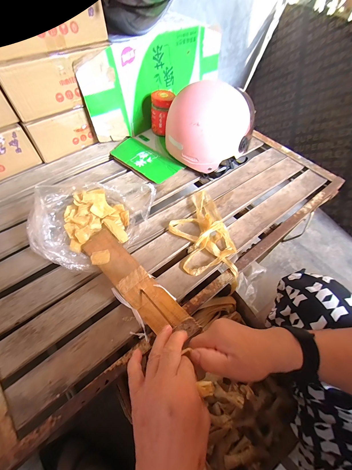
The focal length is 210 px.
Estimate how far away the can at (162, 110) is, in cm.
61.6
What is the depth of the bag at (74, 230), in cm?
42.7
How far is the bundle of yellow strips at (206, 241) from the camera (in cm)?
43.9
